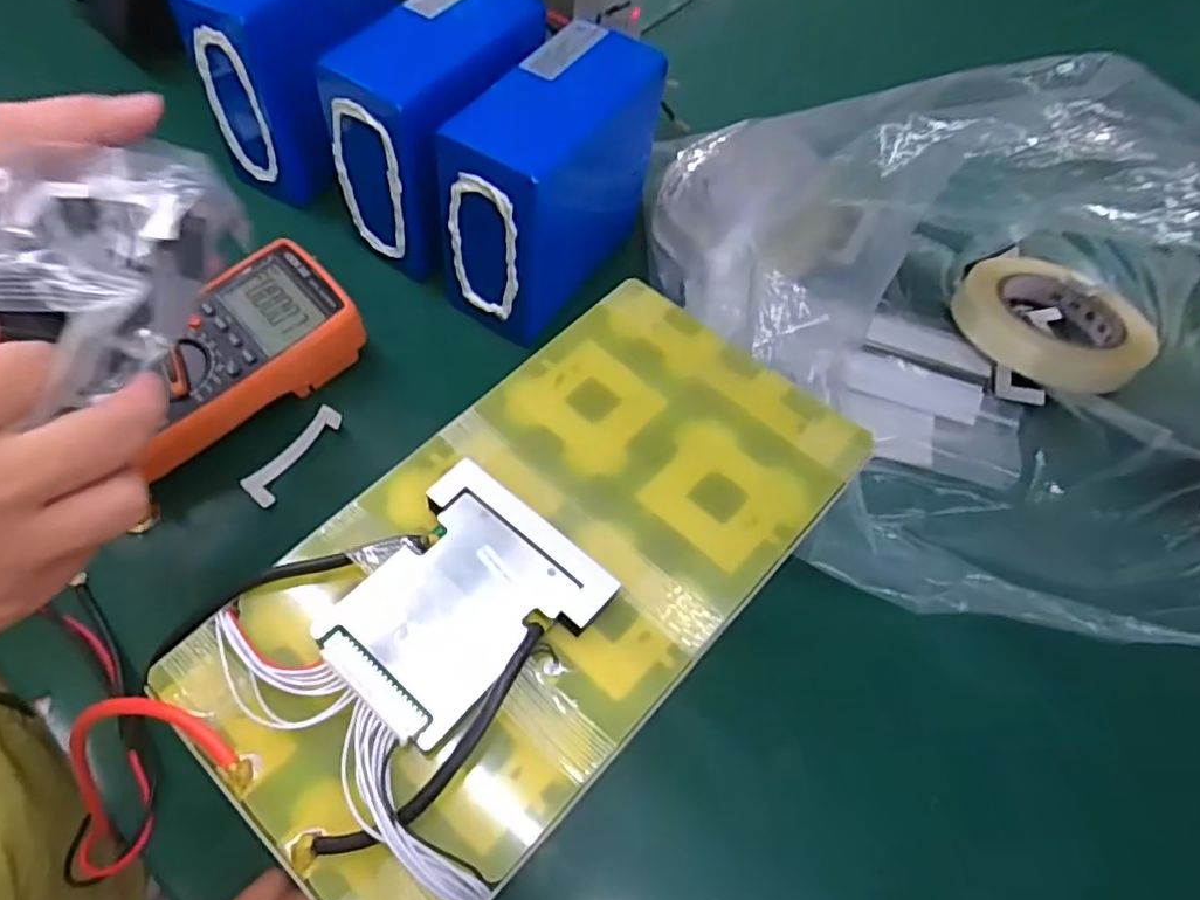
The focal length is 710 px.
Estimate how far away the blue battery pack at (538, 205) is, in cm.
47.7
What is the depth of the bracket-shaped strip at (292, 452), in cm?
46.4
